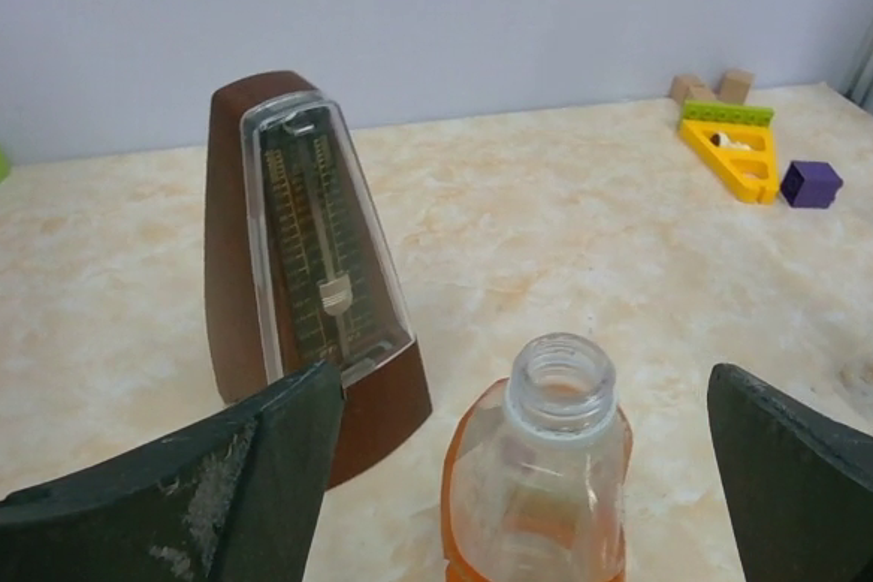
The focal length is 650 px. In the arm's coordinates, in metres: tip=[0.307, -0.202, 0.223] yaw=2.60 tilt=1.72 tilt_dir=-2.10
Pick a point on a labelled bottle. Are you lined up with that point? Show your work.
Labelled bottle: pixel (543, 440)
Spot straight below the gripper: (505, 473)
Error right in the picture: about 0.009 m
Error up in the picture: about 0.002 m
Picture right, in the arm's axes = (cos(yaw), sin(yaw)) = (cos(2.60), sin(2.60)) = (-0.857, 0.516)
Picture up, in the arm's axes = (-sin(yaw), cos(yaw)) = (-0.516, -0.857)
Move = error right * picture right + error up * picture up = 0.009 * (-0.857, 0.516) + 0.002 * (-0.516, -0.857) = (-0.009, 0.003) m
New position = tip + move = (0.307, -0.202) + (-0.009, 0.003) = (0.298, -0.199) m
Length of the move = sqrt((-0.009)^2 + 0.003^2) = 0.009 m
Lined up (within 0.02 m)? 0.009 < 0.02, so yes
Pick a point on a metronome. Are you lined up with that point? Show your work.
Metronome: pixel (305, 301)
Spot straight below the gripper: (505, 473)
Error right in the picture: about -0.086 m
Error up in the picture: about 0.114 m
Picture right, in the arm's axes = (cos(yaw), sin(yaw)) = (cos(2.60), sin(2.60)) = (-0.857, 0.516)
Picture up, in the arm's axes = (-sin(yaw), cos(yaw)) = (-0.516, -0.857)
Move = error right * picture right + error up * picture up = -0.086 * (-0.857, 0.516) + 0.114 * (-0.516, -0.857) = (0.015, -0.142) m
New position = tip + move = (0.307, -0.202) + (0.015, -0.142) = (0.322, -0.344) m
Length of the move = sqrt(0.015^2 + (-0.142)^2) = 0.143 m
Lined up (within 0.02 m)? 0.143 >= 0.02, so no
